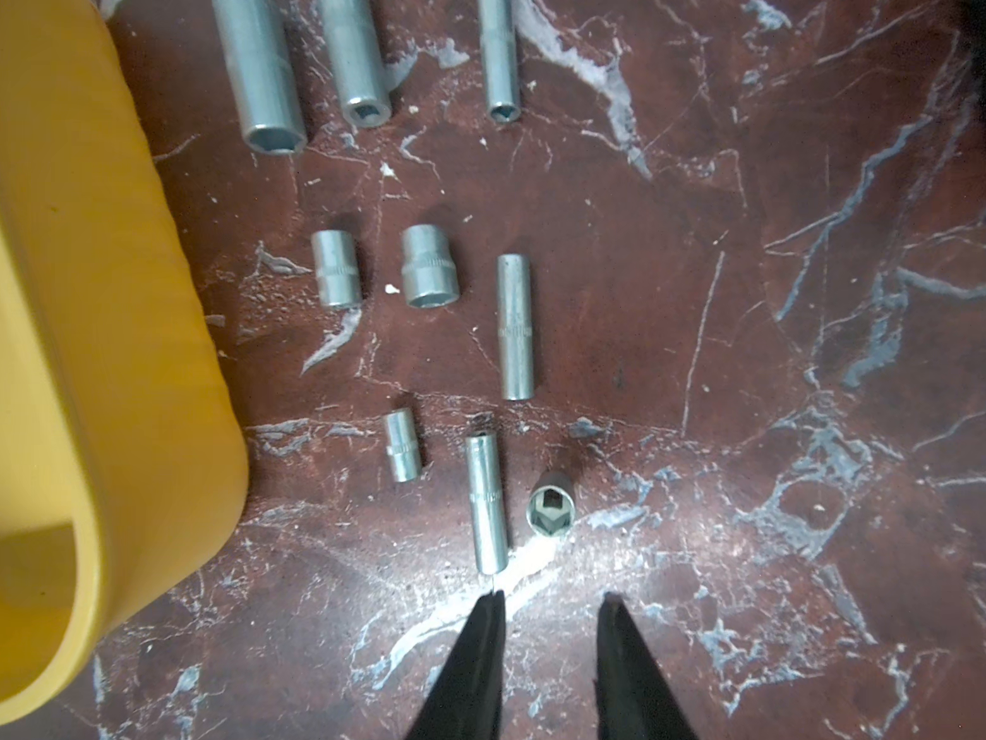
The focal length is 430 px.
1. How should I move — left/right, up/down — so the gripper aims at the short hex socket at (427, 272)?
Left: 41 mm; up: 53 mm
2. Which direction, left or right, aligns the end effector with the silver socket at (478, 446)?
Left
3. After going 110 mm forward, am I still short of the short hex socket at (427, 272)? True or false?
False
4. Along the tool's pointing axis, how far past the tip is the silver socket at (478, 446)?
61 mm
